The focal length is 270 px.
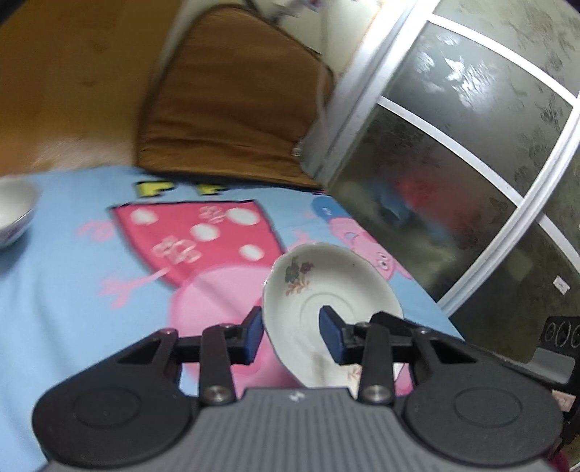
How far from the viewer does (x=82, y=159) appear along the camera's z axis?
276 millimetres

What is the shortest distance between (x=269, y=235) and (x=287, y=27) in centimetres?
37.8

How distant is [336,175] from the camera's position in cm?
66.0

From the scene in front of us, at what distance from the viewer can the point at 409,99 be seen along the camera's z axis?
49.6 centimetres

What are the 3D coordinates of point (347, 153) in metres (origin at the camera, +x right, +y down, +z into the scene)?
(0.123, -0.234, 0.623)

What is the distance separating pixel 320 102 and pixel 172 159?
1.186 feet

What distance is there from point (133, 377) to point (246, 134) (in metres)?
0.485

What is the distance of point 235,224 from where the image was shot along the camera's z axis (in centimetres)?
31.4

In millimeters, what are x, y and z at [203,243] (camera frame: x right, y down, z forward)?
(-94, -5, 262)

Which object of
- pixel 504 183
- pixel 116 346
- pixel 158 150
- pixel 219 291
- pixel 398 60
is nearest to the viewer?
pixel 116 346

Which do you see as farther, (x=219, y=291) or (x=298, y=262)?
(x=219, y=291)

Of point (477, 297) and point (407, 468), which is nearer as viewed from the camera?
point (407, 468)

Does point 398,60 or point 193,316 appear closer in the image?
point 193,316

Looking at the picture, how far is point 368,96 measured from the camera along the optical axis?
0.548m

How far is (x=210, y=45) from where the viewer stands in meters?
0.297

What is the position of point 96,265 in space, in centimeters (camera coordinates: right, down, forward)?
(-16.4, 1.4, 17.7)

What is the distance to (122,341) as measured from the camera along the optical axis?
14.6 cm

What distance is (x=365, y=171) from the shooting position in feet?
1.992

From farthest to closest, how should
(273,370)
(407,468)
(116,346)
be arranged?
1. (273,370)
2. (116,346)
3. (407,468)

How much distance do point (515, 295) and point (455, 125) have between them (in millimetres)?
360

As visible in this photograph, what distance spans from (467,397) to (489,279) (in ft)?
1.608

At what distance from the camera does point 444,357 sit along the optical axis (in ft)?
0.250

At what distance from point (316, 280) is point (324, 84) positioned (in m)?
0.505
